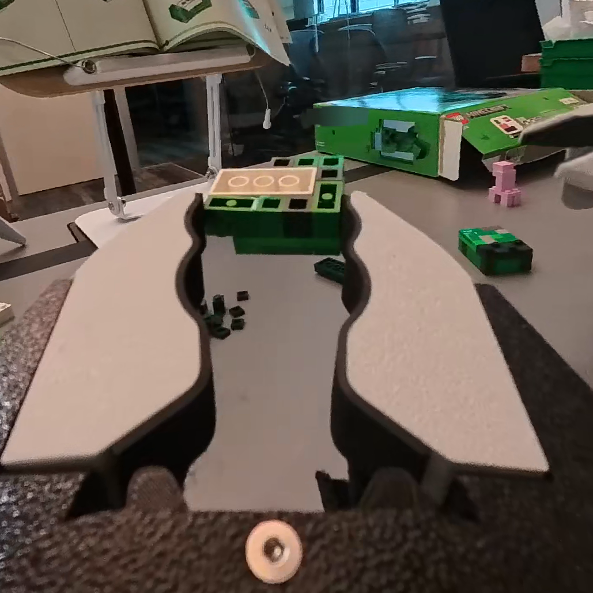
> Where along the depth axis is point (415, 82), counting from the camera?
3.597 m
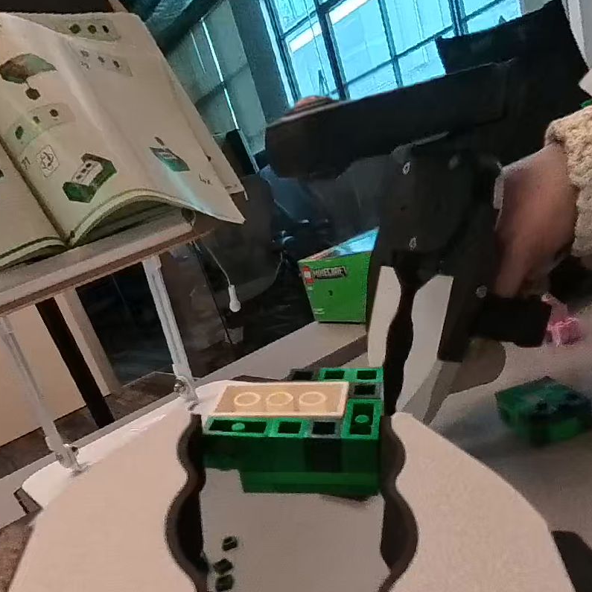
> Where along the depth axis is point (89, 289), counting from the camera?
3.921 m
